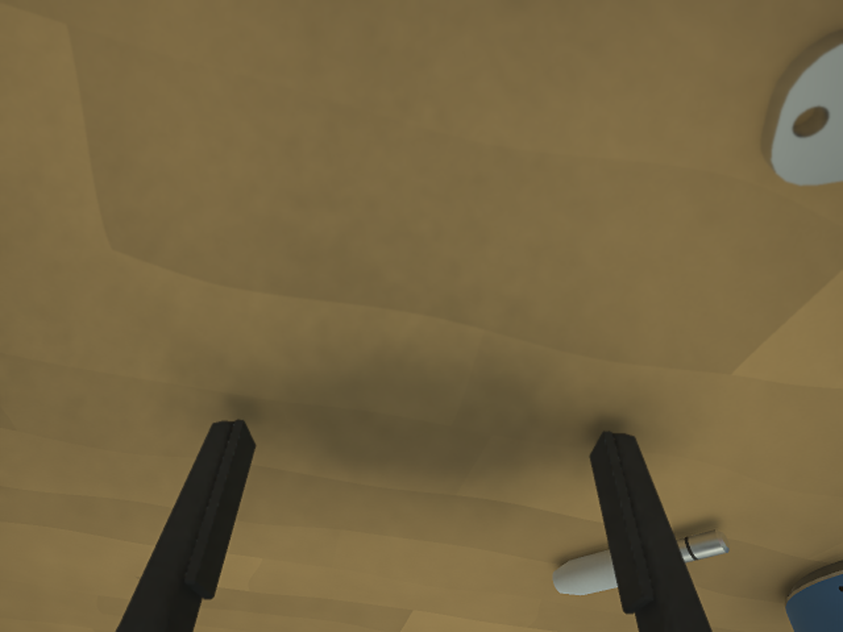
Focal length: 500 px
How far is point [436, 123] beyond where the jaws currently end, along the gripper axis? Around 1 cm
Measure the sideways offset of the plug near [601, 569] from the jaws. Right: 6 cm
How much do the fingers need to go left or right to get in line with point [837, 220]? Right: 6 cm
whats the distance to point [560, 350] from the gripper fingers Around 4 cm
How far away does point [837, 220] sit from the point where this was shot? Around 8 cm
